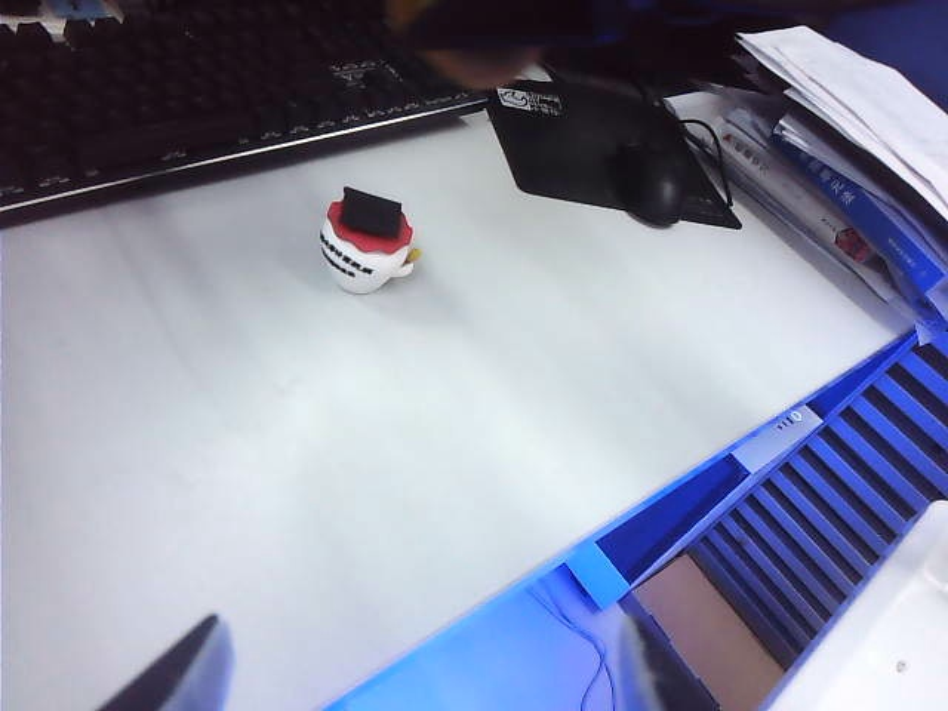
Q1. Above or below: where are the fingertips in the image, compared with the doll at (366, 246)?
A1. below

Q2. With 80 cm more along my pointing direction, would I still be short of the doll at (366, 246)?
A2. no

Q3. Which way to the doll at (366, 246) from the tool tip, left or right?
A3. left

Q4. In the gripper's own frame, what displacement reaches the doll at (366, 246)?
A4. left by 6.3 cm, down by 5.2 cm, forward by 30.3 cm

